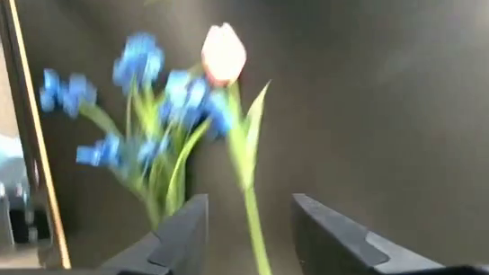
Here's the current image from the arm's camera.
whats the distance gripper tips -> the pink tulip
In centimeters, please. Around 21.0 cm
